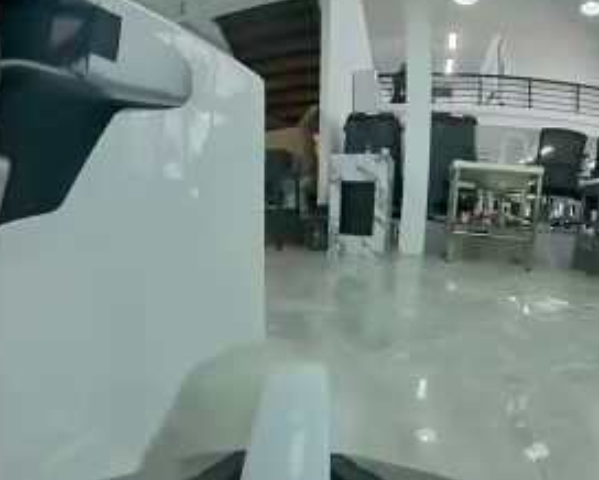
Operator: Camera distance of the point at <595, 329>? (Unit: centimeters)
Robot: 110.8 centimeters
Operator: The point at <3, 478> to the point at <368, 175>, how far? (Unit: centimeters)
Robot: 269.3 centimeters
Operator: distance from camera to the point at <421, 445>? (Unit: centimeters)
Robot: 50.5 centimeters
